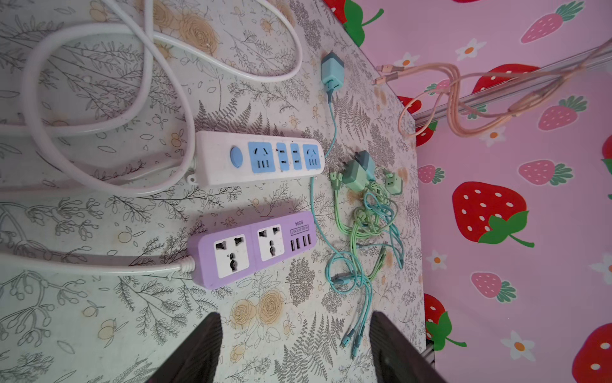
how far ahead along the gripper direction is the purple power strip at x=255, y=248
Use a full sentence.
=> The forward distance from the fingertips along the approach axis to the purple power strip at x=255, y=248 is 0.126 m.
Should the TCP slide left or right to align with the purple power strip at x=255, y=248? Use a full sentence.
=> With the gripper as reference, the purple power strip at x=255, y=248 sits to the left.
